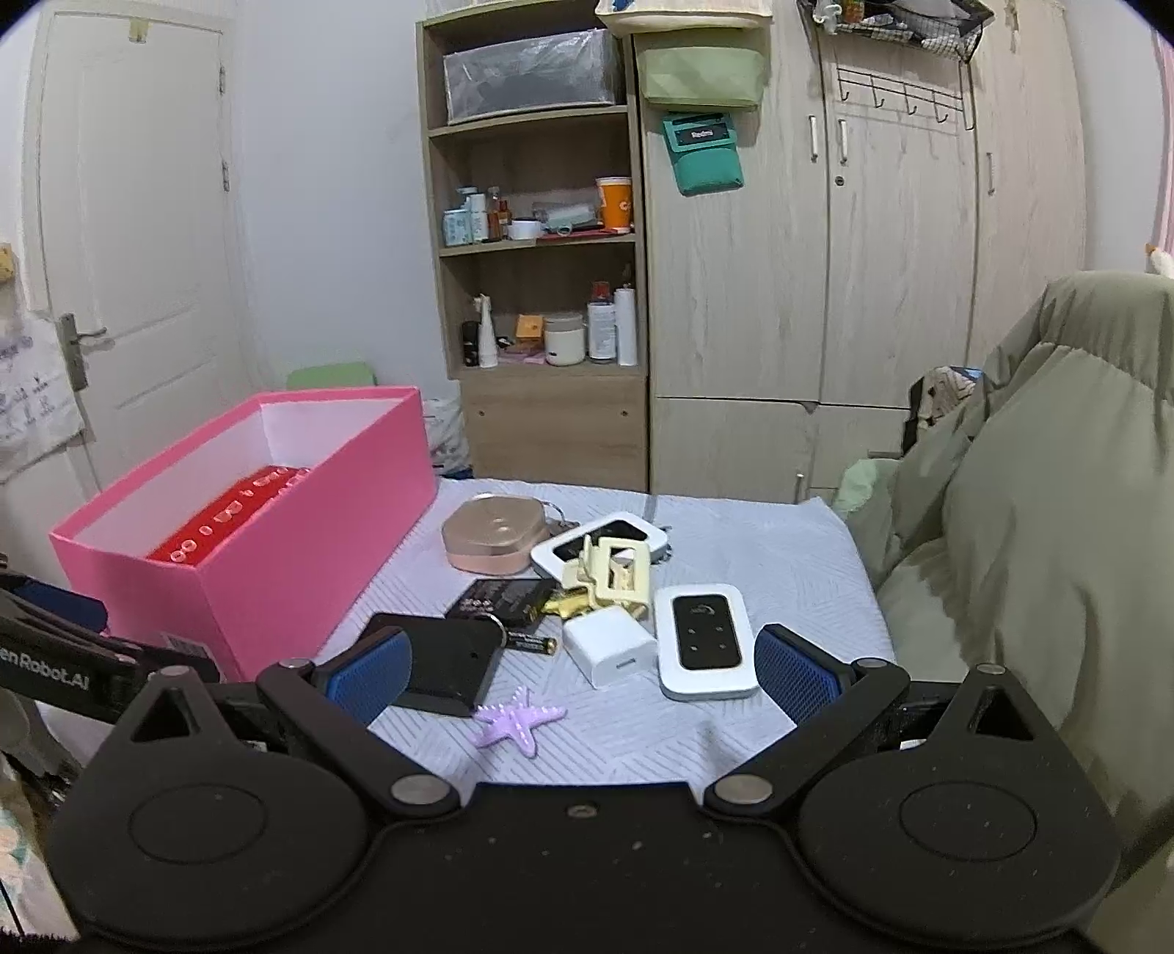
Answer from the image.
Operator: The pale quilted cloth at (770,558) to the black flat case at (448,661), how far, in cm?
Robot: Measured in 3D, the distance from the pale quilted cloth at (770,558) to the black flat case at (448,661) is 25.4 centimetres.
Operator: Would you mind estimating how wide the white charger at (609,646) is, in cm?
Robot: The real-world width of the white charger at (609,646) is close to 4.8 centimetres.
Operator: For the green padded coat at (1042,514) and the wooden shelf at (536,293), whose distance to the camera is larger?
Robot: Comparing the green padded coat at (1042,514) with the wooden shelf at (536,293), the object at greater depth is the wooden shelf.
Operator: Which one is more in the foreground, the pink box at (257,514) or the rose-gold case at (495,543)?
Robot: The nearer to the camera, of the pink box at (257,514) and the rose-gold case at (495,543), is the pink box.
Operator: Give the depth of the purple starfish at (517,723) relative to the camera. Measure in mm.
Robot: The distance from the camera to the purple starfish at (517,723) is 284 millimetres.
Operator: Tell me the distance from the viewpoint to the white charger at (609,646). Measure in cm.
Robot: The white charger at (609,646) sits 31.2 centimetres from the camera.
